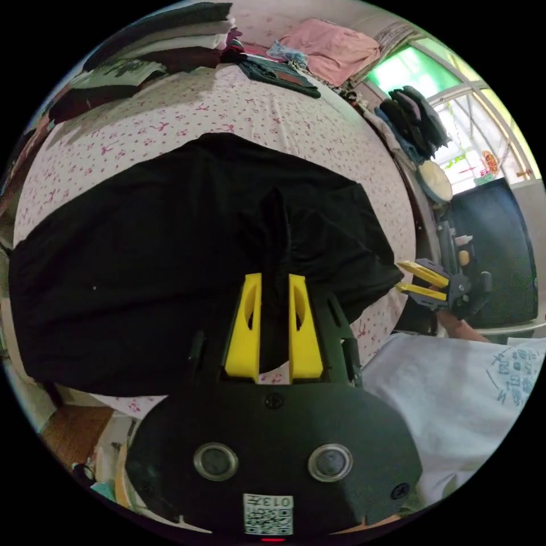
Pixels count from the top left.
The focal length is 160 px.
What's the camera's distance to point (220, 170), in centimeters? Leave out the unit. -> 19.7
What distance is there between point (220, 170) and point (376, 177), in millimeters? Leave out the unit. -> 517
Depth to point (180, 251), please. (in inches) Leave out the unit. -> 7.1
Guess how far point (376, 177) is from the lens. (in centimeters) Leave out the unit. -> 42.4
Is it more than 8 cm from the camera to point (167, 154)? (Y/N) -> Y
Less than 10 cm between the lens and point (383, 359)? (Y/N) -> N
